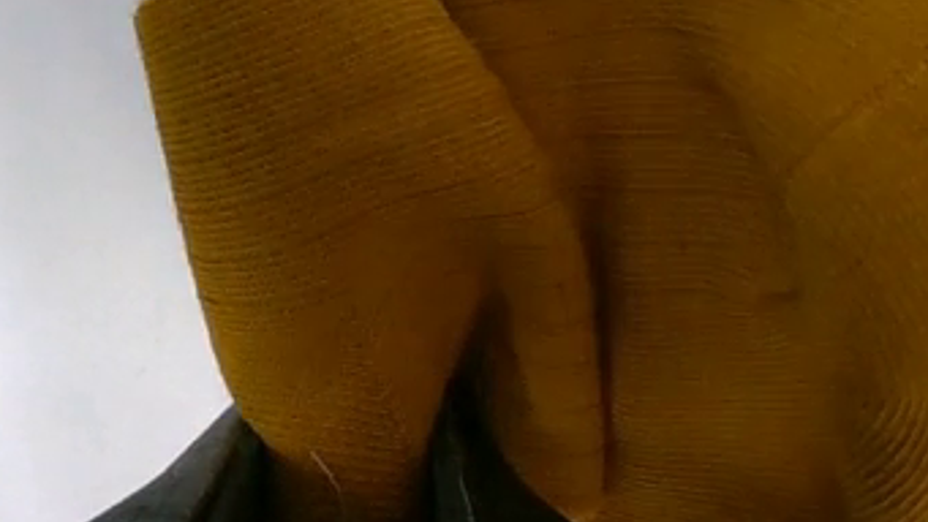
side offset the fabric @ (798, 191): right: 44mm
